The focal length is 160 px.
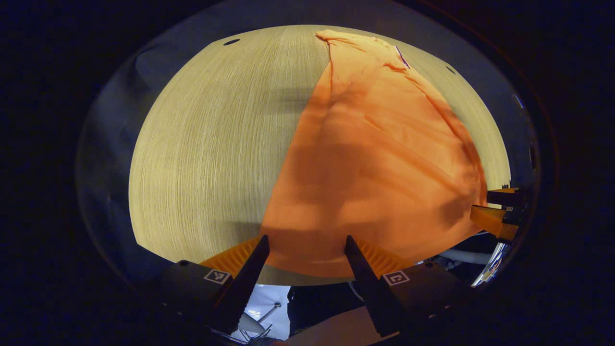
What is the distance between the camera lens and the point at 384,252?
108 mm

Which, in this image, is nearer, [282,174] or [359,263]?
[359,263]

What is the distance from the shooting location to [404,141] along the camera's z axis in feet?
0.588

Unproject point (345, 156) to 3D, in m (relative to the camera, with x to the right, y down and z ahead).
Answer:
(0.044, -0.028, 0.177)

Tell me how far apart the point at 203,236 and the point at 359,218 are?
0.203m

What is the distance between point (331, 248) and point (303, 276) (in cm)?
5.7

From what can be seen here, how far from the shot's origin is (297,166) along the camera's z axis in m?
0.180

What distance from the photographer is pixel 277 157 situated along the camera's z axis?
18.0 centimetres

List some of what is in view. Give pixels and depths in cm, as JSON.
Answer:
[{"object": "pale wooden table", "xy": [216, 144], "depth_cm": 17.9}, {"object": "orange shirt", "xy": [375, 158], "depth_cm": 17.4}]

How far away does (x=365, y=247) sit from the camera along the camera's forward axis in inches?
4.84

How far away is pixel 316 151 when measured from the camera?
0.597ft

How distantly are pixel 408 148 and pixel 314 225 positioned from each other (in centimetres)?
17.0

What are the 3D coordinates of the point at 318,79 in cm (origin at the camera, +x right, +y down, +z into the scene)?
(1.6, -17.8, 20.1)

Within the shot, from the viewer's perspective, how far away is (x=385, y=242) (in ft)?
0.513

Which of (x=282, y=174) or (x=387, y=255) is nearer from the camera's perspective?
(x=387, y=255)

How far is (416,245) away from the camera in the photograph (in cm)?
15.1

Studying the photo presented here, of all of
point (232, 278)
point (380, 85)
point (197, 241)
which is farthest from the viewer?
point (380, 85)

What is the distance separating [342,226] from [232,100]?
25.5 centimetres
